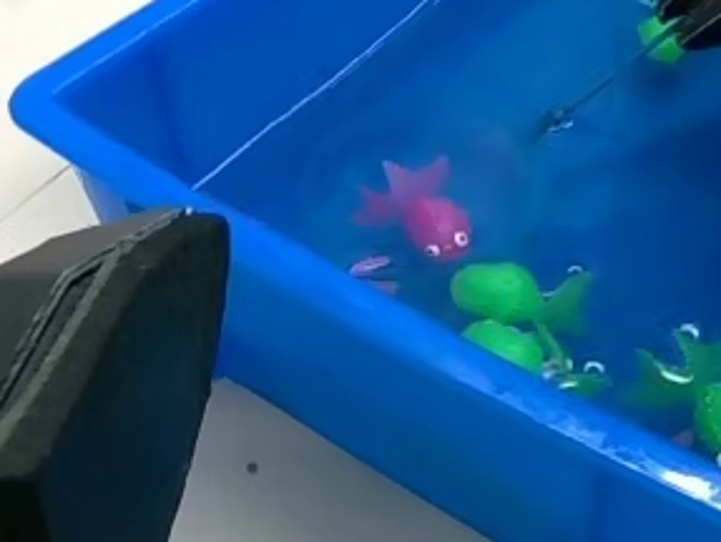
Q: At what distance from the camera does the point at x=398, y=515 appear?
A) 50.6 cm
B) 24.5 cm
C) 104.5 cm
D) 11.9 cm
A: B
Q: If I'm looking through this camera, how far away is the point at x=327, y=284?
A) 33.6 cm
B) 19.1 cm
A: B
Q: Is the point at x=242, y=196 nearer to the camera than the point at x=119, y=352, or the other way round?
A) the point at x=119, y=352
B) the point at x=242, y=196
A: A
